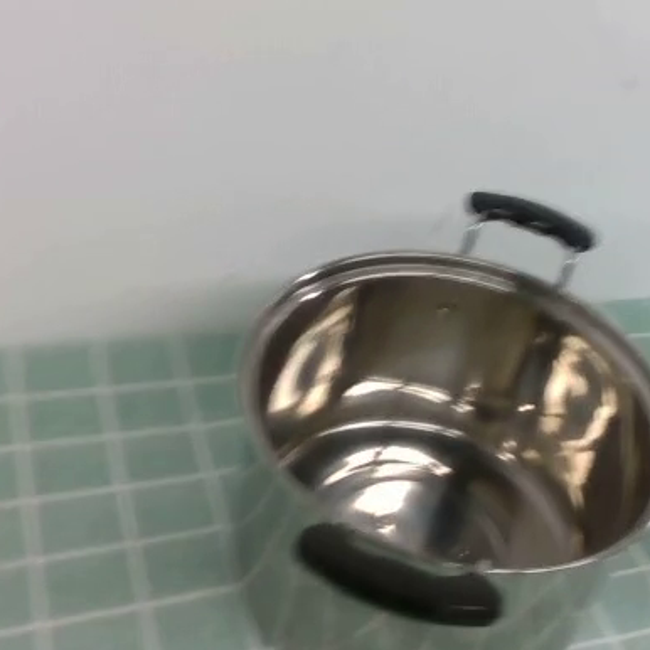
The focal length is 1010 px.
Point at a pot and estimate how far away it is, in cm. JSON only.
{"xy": [465, 436], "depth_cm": 64.1}
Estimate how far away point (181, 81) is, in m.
0.585
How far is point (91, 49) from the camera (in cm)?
55.5
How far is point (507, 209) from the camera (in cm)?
62.1
